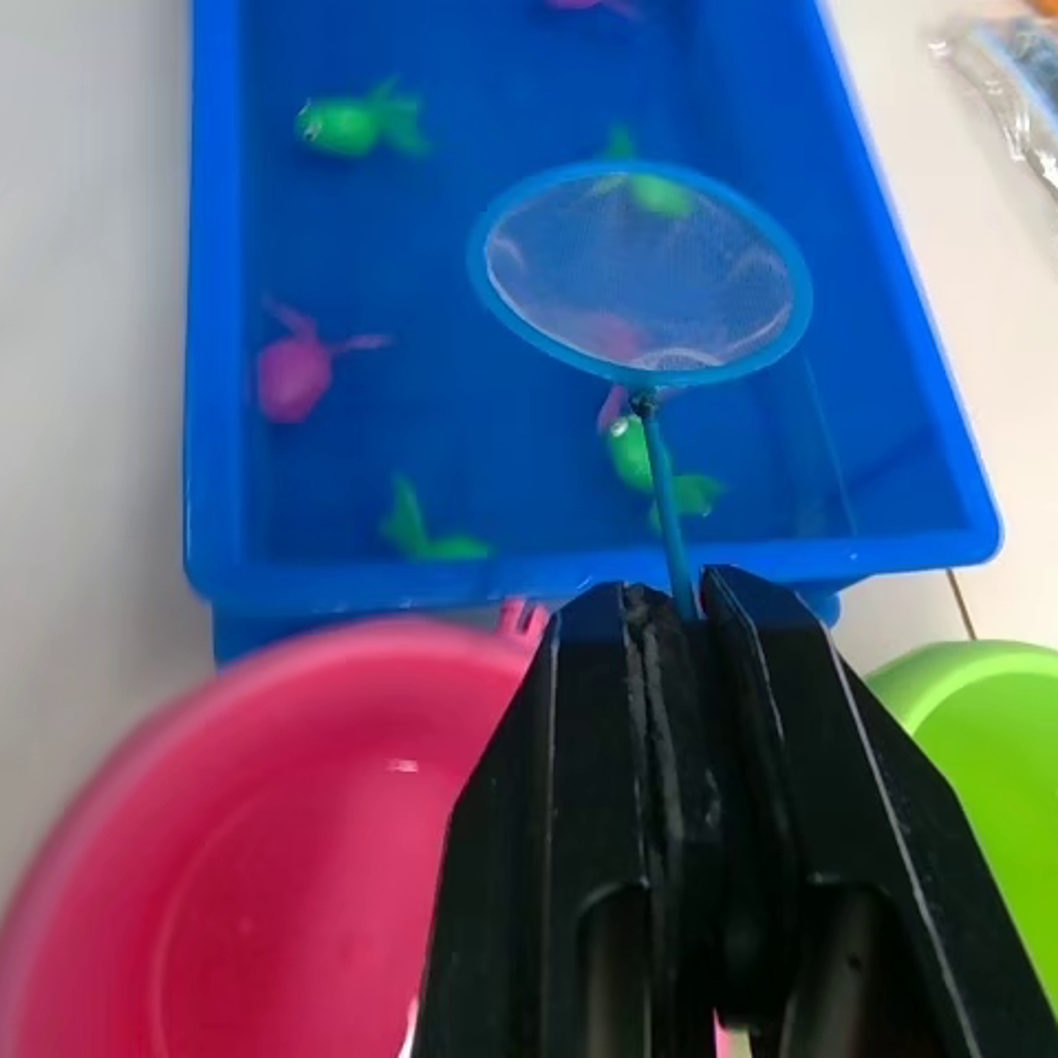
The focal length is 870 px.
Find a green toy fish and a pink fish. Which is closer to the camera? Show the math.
Green toy fish: pixel (336, 126), depth ≈ 25.9 cm
Pink fish: pixel (292, 364), depth ≈ 22.8 cm
Depths: 22.8 < 25.9
Closer: pink fish
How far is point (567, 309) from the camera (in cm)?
18.3
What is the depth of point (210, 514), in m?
0.16
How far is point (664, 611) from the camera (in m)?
0.08
